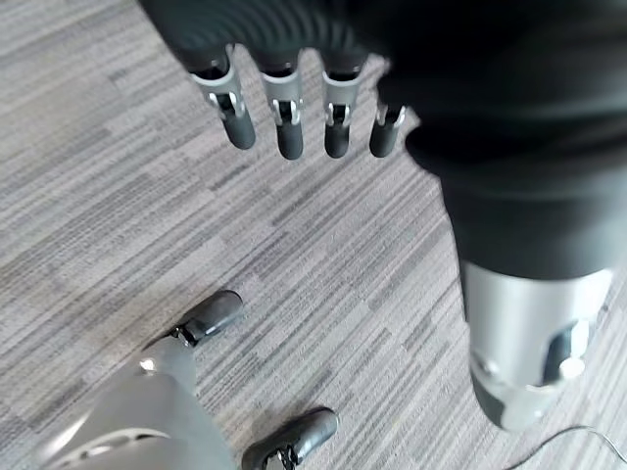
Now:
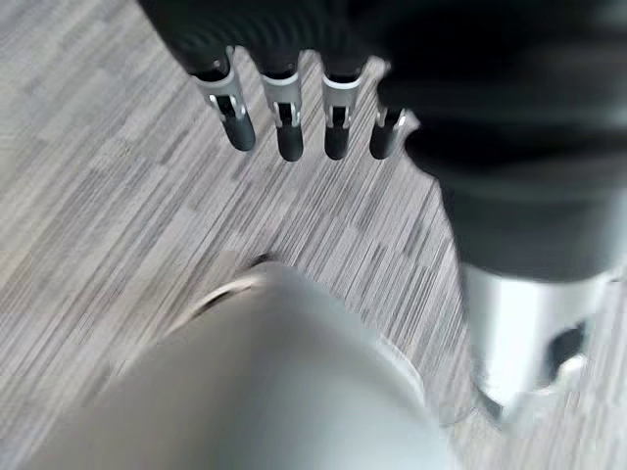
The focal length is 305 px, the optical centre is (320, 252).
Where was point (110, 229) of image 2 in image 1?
[135, 237]
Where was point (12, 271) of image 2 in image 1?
[22, 249]
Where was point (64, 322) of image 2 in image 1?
[55, 318]
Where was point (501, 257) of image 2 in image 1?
on the gripper
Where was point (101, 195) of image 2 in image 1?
[138, 201]
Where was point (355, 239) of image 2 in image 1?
[363, 317]
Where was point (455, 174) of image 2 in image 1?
on the gripper
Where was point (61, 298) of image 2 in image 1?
[62, 291]
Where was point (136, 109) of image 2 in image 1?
[200, 130]
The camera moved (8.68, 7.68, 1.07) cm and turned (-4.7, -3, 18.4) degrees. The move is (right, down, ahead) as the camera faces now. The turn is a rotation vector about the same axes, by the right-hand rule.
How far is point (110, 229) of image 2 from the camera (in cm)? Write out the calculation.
Match in image 1: (135, 237)
Lens distortion: small
Corrected for the turn = (135, 237) rotated by (4.7, 3, -18.4) degrees = (157, 268)
Shift in x = 157 − 110 = 47 px
Pixels from centre = 157 − 320 = -163 px
Depth = (focal length × move right − pixels from centre × move ahead) ÷ shift = (305 × 8.68 − (-163) × 1.07) ÷ 47 = (2647.4 − (-174.41)) ÷ 47 = 2821.81 ÷ 47 = 60.0 cm
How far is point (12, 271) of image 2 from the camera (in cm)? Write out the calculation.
Match in image 1: (22, 249)
Lens distortion: small
Corrected for the turn = (22, 249) rotated by (4.7, 3, -18.4) degrees = (63, 312)
Shift in x = 63 − 12 = 51 px
Pixels from centre = 63 − 320 = -257 px
Depth = (focal length × move right − pixels from centre × move ahead) ÷ shift = (305 × 8.68 − (-257) × 1.07) ÷ 51 = (2647.4 − (-274.99)) ÷ 51 = 2922.39 ÷ 51 = 57.3 cm
